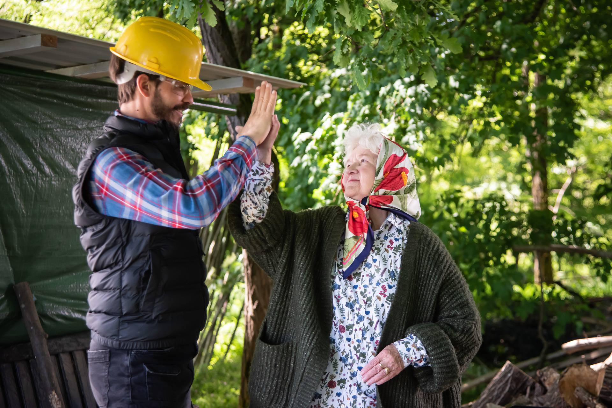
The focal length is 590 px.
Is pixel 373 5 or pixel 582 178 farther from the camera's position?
pixel 582 178

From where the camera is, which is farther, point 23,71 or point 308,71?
point 308,71

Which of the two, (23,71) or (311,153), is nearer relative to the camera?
(23,71)

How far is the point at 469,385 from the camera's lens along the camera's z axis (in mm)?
5809

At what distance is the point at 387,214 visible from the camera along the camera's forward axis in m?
2.59

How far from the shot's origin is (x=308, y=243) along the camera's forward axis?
8.26 ft

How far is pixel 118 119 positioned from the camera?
2012mm

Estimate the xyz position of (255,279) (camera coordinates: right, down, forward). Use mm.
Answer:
(-390, 579, 4527)

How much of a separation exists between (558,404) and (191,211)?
3284mm

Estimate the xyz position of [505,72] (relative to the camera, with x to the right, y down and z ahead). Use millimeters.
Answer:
(2328, -1538, 6883)

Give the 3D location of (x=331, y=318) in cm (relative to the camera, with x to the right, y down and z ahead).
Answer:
(11, 47, 242)

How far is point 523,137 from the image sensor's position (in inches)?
245

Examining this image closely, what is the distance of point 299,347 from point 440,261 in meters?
0.69

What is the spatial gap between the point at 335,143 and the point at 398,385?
238 centimetres

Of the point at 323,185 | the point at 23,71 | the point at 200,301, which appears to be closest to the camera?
the point at 200,301

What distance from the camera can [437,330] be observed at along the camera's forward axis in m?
2.36

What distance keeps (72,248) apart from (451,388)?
220cm

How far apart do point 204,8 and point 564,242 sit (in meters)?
4.82

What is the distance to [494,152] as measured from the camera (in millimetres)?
12867

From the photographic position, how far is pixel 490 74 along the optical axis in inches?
245

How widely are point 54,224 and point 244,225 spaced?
4.75 ft

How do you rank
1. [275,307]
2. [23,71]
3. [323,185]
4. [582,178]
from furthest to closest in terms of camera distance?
[582,178], [323,185], [23,71], [275,307]

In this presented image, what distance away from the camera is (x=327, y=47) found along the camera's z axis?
5.77 metres
